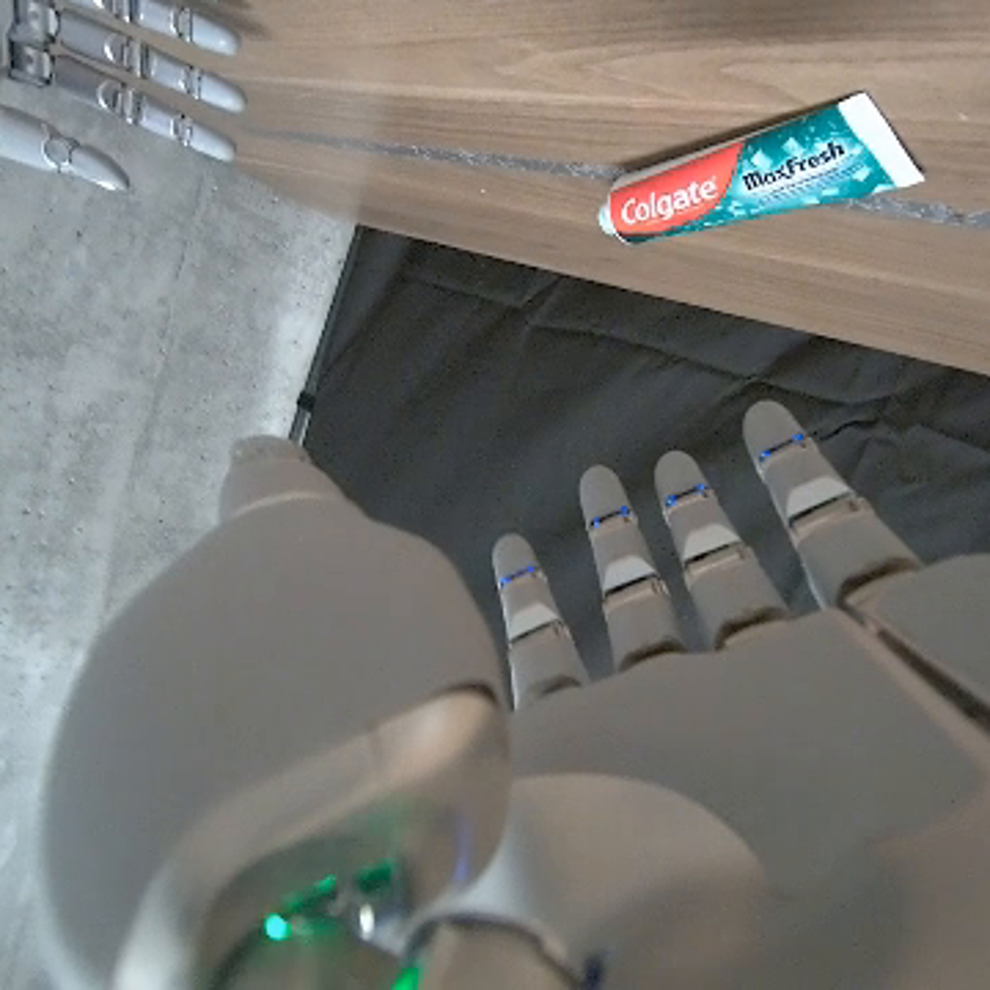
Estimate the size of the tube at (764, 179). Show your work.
Physical size ≈ 16.0 cm
Edges: (606, 232), (896, 135)
Size in pixels = sqrt((896 - 606)^2 + (232 - 135)^2) = 306 px
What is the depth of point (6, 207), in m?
0.678
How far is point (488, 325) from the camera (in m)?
0.788
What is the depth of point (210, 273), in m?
0.846
